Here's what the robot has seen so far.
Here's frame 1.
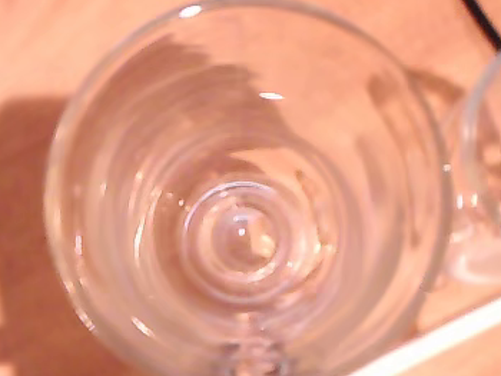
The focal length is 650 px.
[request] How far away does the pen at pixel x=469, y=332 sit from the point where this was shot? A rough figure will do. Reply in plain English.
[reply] Looks like 255 millimeters.
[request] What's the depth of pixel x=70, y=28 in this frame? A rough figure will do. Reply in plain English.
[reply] Maybe 264 millimeters.
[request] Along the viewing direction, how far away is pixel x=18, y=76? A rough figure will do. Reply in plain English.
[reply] Roughly 257 millimeters.
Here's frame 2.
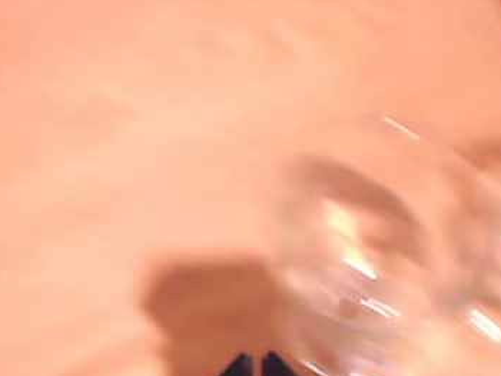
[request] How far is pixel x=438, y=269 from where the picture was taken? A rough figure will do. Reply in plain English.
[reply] Approximately 286 millimeters.
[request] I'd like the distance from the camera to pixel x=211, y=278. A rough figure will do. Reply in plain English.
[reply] 289 millimeters from the camera.
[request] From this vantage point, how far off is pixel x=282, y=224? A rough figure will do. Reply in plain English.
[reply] Somewhere near 298 millimeters.
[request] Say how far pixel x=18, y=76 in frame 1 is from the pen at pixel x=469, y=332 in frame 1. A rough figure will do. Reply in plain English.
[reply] Somewhere around 204 millimeters.
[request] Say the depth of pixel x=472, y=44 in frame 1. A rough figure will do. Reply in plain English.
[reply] Close to 286 millimeters.
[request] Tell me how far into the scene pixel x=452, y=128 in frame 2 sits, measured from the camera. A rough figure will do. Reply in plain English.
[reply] Depth: 315 millimeters.
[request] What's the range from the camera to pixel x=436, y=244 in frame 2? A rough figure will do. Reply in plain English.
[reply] Roughly 291 millimeters.
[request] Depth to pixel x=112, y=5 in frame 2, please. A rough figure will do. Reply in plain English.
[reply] I'd say 351 millimeters.
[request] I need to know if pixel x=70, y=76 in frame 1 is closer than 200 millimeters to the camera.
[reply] no
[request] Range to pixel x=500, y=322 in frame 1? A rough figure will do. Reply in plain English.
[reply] The depth is 260 millimeters.
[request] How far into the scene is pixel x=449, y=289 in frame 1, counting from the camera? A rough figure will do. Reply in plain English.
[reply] 261 millimeters or so.
